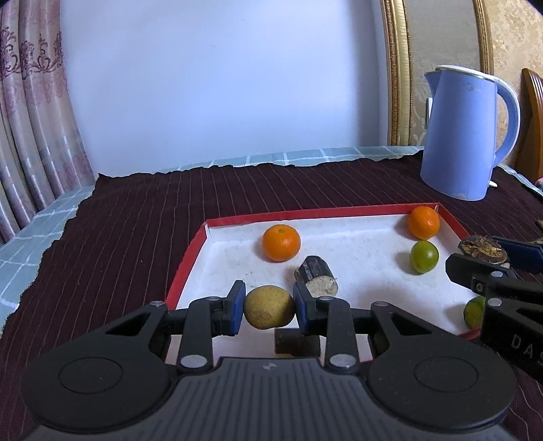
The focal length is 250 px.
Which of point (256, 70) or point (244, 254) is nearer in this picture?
point (244, 254)

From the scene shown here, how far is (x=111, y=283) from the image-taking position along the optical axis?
27.0cm

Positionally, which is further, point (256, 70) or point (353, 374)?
point (256, 70)

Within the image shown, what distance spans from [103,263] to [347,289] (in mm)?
320

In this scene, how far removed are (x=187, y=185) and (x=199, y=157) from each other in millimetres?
425

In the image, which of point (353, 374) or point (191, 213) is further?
point (191, 213)

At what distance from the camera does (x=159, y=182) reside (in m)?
0.524

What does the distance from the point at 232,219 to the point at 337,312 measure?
0.226 metres

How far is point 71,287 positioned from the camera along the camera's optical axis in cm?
26.4

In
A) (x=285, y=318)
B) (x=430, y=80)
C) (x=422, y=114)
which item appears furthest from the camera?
(x=422, y=114)

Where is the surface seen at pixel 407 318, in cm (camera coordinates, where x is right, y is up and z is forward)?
(5.1, -3.4, 7.9)

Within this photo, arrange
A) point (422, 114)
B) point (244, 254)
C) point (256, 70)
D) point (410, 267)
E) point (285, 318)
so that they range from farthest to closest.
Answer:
1. point (256, 70)
2. point (422, 114)
3. point (244, 254)
4. point (410, 267)
5. point (285, 318)

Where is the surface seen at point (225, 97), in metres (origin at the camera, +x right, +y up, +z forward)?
(-0.143, 0.417, 0.741)

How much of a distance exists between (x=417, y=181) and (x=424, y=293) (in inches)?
10.92

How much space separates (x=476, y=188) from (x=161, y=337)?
0.488m

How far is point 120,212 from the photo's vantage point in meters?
0.430

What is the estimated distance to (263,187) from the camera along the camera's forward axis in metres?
0.438

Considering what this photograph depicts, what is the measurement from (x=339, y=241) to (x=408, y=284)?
9.8cm

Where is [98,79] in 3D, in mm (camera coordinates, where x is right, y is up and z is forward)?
(-657, 566, 692)

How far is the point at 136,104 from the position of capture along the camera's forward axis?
758 mm

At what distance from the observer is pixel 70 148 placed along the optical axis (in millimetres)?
827

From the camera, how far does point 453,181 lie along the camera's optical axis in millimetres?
348

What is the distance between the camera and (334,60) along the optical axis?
2.096ft
